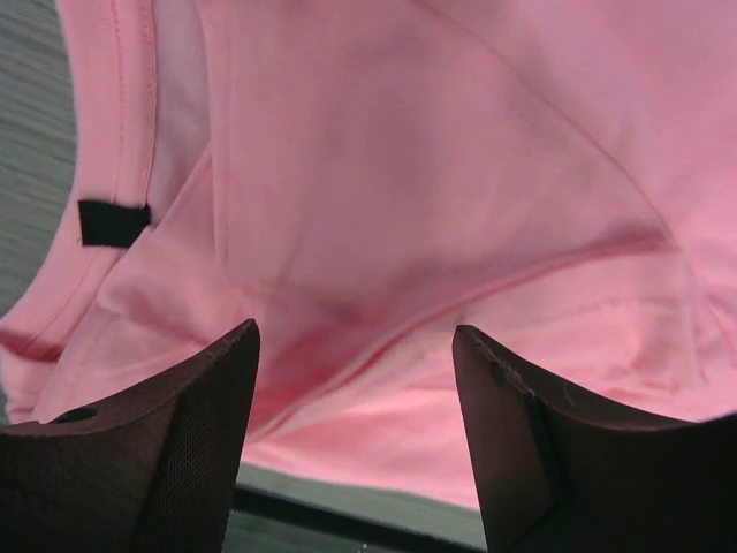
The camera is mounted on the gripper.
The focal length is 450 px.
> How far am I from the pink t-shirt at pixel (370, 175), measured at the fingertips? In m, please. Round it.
approx 0.05 meters
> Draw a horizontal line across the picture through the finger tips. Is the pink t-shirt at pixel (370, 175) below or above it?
above
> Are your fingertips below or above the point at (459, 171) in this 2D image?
below
